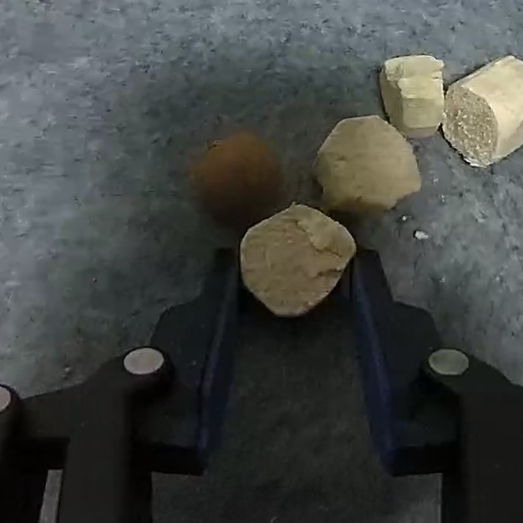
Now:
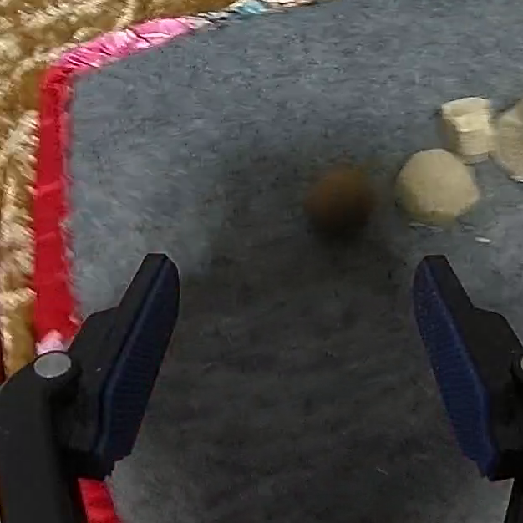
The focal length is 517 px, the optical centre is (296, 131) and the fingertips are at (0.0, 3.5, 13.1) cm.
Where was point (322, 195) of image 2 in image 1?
[217, 166]
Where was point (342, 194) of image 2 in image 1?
[244, 166]
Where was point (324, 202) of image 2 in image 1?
[219, 175]
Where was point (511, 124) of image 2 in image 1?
[469, 95]
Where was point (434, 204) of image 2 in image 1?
[359, 187]
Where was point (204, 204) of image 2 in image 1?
[71, 164]
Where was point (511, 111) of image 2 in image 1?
[470, 78]
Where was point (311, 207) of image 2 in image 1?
[202, 180]
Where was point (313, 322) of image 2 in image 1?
[197, 326]
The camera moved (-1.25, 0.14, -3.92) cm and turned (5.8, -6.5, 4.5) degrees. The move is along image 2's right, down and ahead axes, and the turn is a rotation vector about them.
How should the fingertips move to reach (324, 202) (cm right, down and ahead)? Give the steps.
Same point in image 1: (219, 175)
Lens distortion: small
Corrected for the turn = (219, 175) rotated by (-5.8, 6.5, -4.5) degrees = (283, 231)
Disparity in x = 283 - 324 = -41 px
Pixels from centre = 283 - 296 = -13 px
Depth = (focal length · move right - pixels from centre · move ahead) / disparity = (517 · (-1.25) - (-13) · (-3.92)) / (-41) = (-646.25 - 50.96) / (-41) = -697.21 / (-41) = 17.0 cm
Right of the camera = (x - centre x) · depth / focal length = (324 - 296) · 17.0 / 517 = 0.9 cm
Down from the camera = (y - centre y) · depth / focal length = (202 - 131) · 17.0 / 517 = 2.3 cm
From the fingertips = (right, down, depth) - fingertips = (0.9, 2.3, 17.0) - (0.0, 3.5, 13.1) = (0.9, -1.2, 3.9) cm
Would closing now pinch that exact spot? no
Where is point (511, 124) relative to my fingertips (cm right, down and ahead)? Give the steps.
Same point in image 1: (469, 95)
Lens distortion: too large to triangulate
Depth by eye ≈ 17.3 cm
Right of the camera ≈ 7.7 cm
Down from the camera ≈ -0.2 cm
From the fingertips = (right, down, depth) - fingertips = (7.7, -0.2, 17.3) - (0.0, 3.5, 13.1) = (7.7, -3.7, 4.2) cm
Would closing now pinch that exact spot? no
